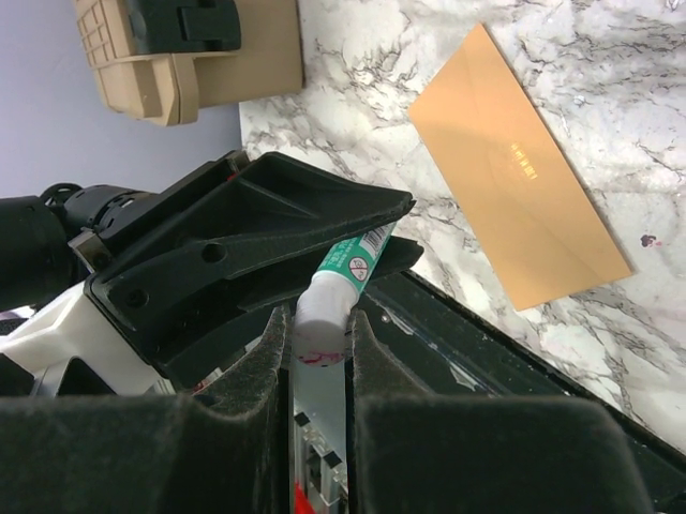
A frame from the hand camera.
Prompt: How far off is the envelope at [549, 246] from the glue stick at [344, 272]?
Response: 243 millimetres

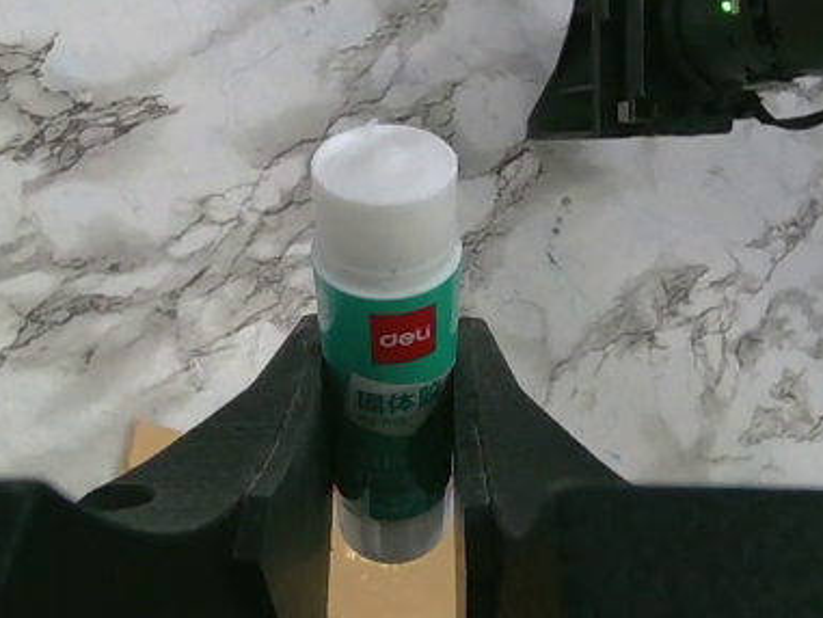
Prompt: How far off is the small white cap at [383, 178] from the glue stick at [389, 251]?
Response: 9 millimetres

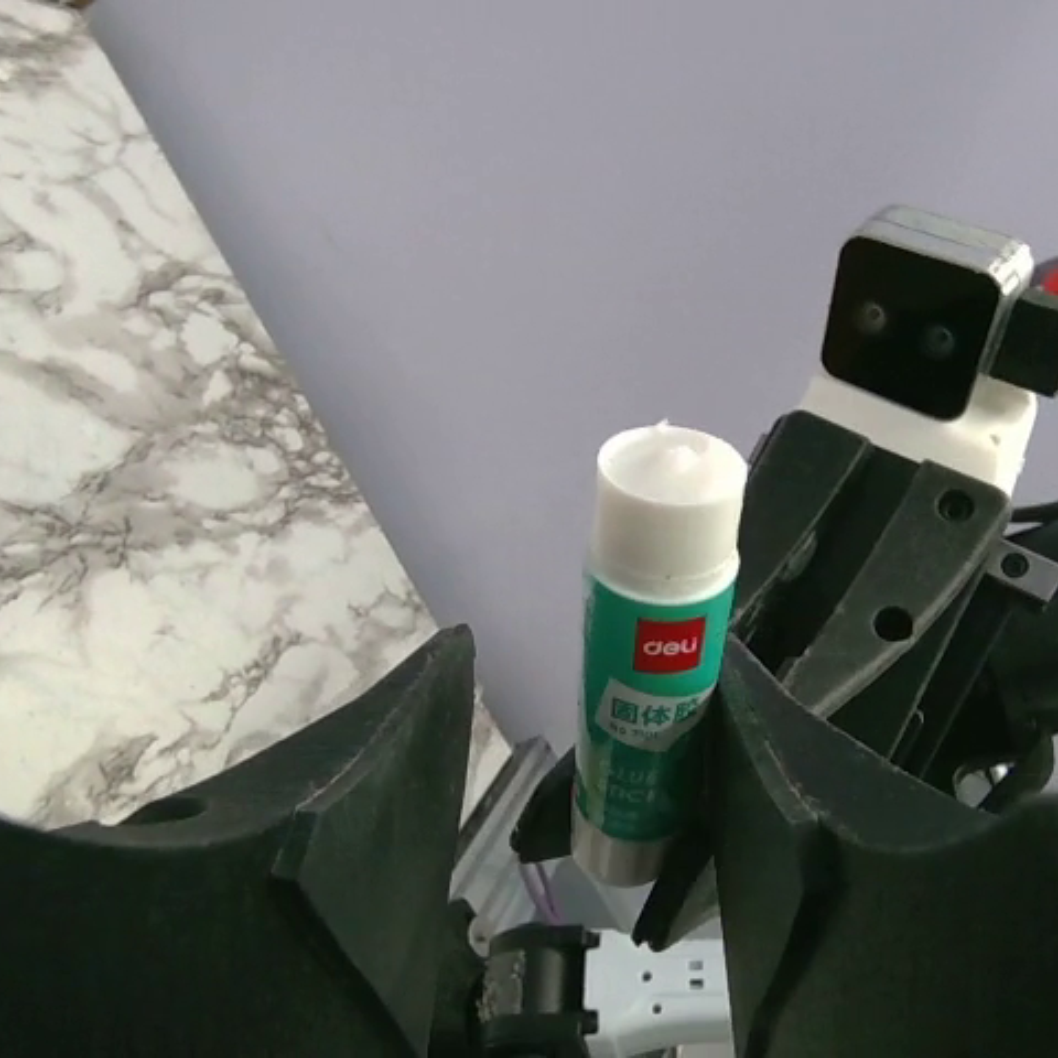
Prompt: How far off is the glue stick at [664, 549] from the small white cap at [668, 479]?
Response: 8 millimetres

